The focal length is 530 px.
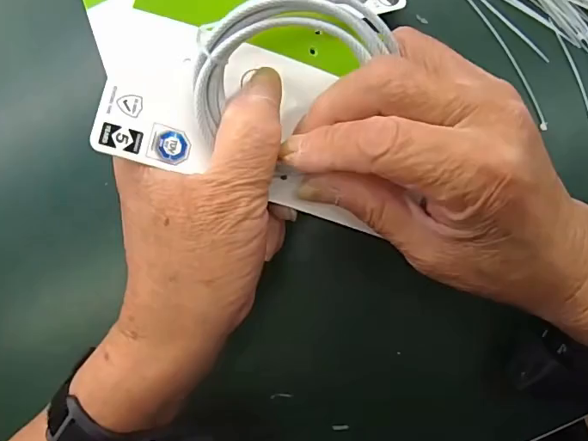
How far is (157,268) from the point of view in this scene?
0.684ft

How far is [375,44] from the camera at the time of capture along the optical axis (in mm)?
208

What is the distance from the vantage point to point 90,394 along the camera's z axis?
22.1 cm

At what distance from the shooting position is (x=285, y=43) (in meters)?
0.242

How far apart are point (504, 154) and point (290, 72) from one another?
4.06 inches

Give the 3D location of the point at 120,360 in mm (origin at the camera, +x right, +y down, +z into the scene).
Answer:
(-75, 60, 217)

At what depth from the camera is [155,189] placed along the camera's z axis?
0.682 feet

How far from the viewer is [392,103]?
19.1 cm

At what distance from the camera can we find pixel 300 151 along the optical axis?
0.687 ft

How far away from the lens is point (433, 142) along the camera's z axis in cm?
18.1

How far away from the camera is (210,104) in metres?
0.215

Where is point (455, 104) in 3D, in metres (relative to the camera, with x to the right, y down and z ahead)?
(0.060, -0.044, 0.187)

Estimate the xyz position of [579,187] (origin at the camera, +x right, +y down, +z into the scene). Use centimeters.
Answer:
(18.3, -2.8, 30.5)
